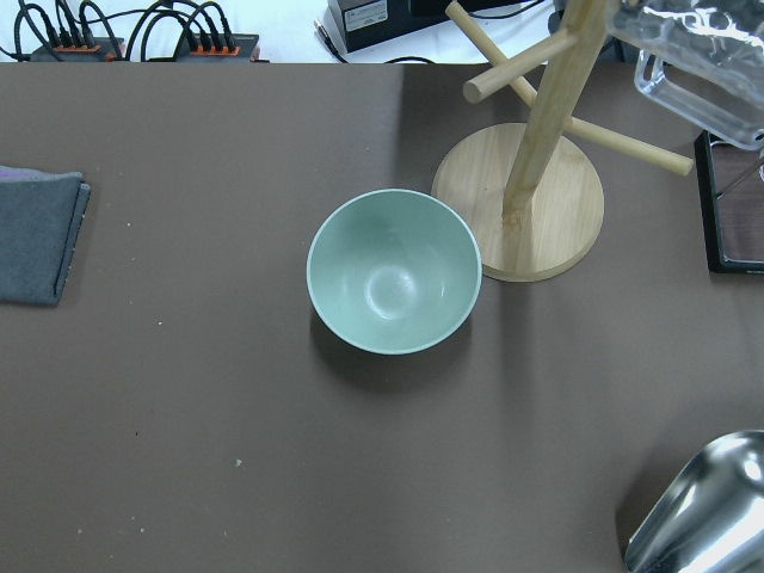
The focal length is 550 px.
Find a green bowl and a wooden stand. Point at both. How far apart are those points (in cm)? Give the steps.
Green bowl: at (394, 259), depth ≈ 47.3 cm
Wooden stand: at (523, 188), depth ≈ 44.2 cm
Offset across the image ≈ 11.7 cm
Depth offset = 47.3 − 44.2 = 3.1 cm
Total distance = √(offset across the image² + depth offset²) = √(11.7² + 3.1²) = 12.1 cm
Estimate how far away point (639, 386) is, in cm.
44.3
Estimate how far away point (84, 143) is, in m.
0.538
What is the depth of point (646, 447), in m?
0.429
